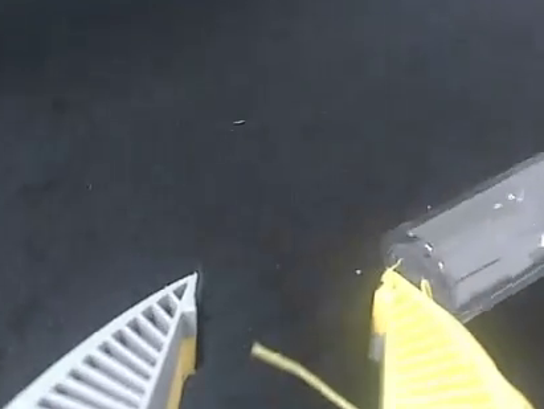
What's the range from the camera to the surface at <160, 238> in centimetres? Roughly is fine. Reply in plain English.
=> The depth is 24 centimetres.
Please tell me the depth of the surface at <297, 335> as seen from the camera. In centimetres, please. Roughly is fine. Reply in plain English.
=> Close to 23 centimetres.
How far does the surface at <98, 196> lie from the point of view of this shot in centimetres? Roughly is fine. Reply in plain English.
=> That's 25 centimetres.
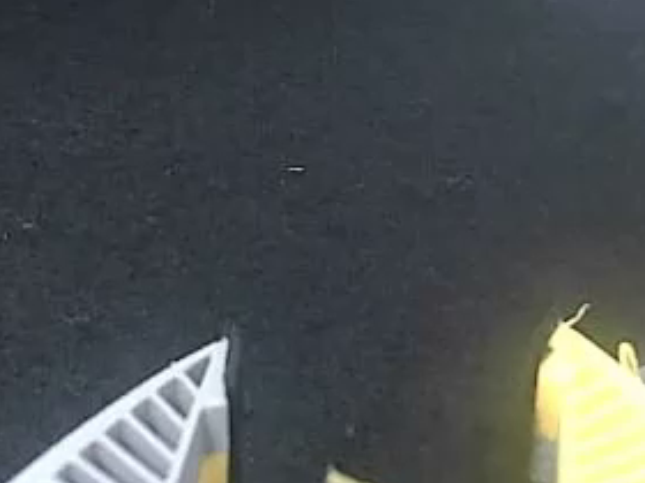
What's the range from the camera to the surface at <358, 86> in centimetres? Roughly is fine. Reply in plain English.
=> The depth is 30 centimetres.
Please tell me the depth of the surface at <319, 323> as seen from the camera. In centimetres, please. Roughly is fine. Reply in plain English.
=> Close to 24 centimetres.
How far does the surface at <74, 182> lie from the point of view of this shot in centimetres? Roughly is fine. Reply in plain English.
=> That's 25 centimetres.
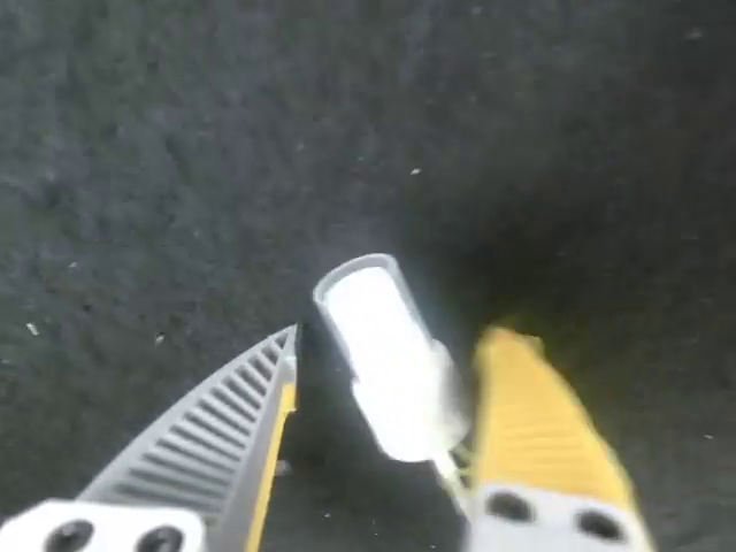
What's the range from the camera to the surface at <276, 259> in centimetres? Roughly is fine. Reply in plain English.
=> The depth is 12 centimetres.
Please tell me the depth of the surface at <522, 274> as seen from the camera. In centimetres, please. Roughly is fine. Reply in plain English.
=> Close to 12 centimetres.
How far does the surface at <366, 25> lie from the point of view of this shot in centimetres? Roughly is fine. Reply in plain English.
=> That's 9 centimetres.
